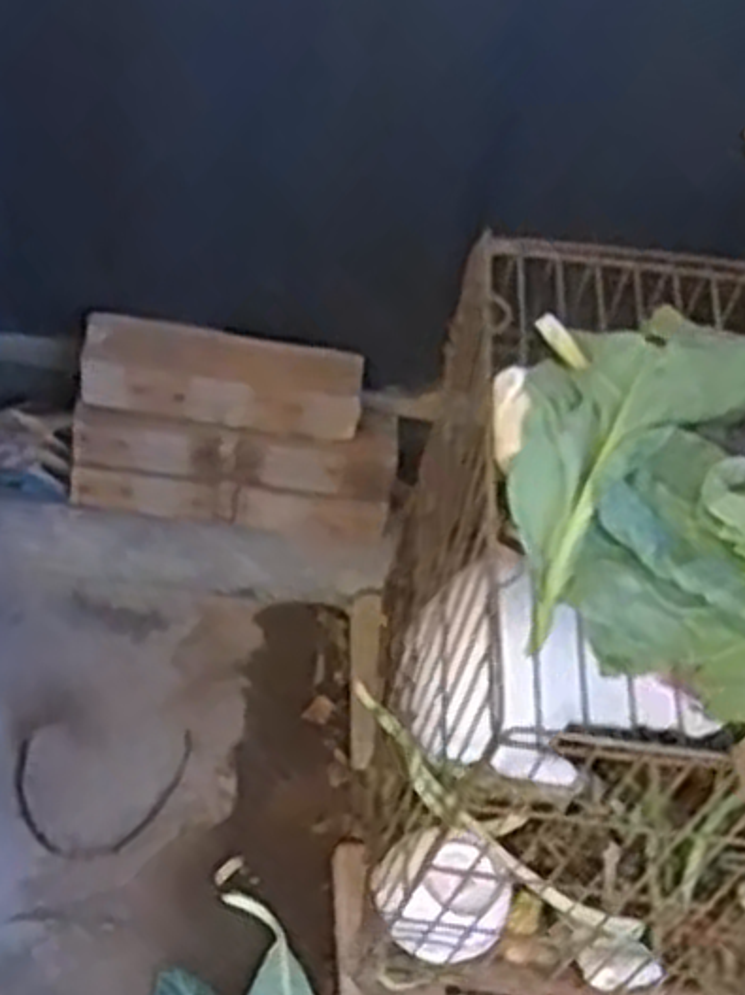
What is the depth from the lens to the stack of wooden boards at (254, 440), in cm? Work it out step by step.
Opposite edges: (73, 407), (398, 453)
Actual size parallel to the image plane ≈ 32.9 cm
Apparent size = √((398 − 73)² + (453 − 407)²) = 328 px
Focal length ≈ 1410 px
Distance from the camera = focal length × actual size ÷ apparent size = 1410 × 32.9 ÷ 328 = 141.4 cm
